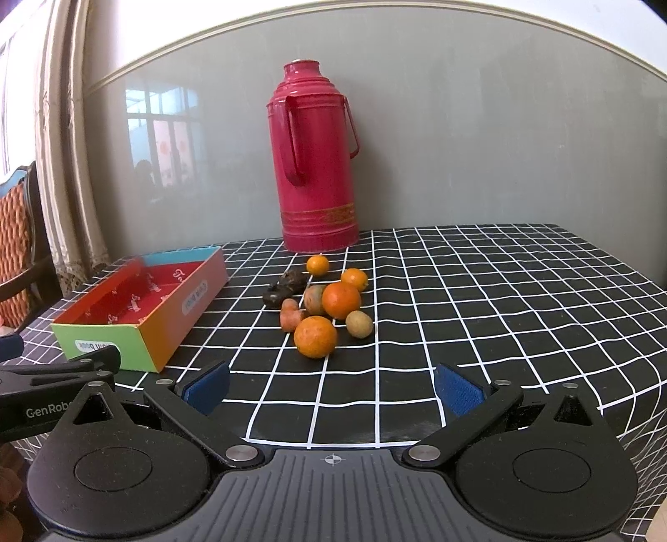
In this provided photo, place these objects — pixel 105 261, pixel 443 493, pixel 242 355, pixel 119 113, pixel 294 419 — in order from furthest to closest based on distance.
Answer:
pixel 105 261, pixel 119 113, pixel 242 355, pixel 294 419, pixel 443 493

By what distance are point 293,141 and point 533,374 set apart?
468 millimetres

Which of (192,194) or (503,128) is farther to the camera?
(192,194)

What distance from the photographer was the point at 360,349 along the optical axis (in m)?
0.291

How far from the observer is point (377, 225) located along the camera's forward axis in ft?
2.207

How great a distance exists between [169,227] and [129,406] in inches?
30.02

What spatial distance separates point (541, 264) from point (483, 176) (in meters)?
0.280

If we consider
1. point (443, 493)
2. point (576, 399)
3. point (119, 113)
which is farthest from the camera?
point (119, 113)

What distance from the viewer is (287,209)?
55.2 cm

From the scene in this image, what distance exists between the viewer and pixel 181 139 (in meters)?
0.629

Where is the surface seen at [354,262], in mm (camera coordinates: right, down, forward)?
(38, -41, 499)

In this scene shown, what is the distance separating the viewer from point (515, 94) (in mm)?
513

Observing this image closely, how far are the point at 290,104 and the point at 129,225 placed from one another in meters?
0.584

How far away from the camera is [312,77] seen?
45.7 cm

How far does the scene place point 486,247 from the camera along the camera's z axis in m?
0.508

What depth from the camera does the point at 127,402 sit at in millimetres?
72

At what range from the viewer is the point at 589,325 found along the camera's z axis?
0.256 meters

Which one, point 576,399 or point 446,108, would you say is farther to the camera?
point 446,108

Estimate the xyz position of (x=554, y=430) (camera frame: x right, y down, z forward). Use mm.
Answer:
(53, 34, 54)

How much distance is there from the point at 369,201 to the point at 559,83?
0.590 m

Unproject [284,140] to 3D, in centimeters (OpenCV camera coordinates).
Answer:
(-7.4, -23.2, 45.3)

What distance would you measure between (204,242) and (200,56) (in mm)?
475

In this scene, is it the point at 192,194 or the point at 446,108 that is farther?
the point at 192,194
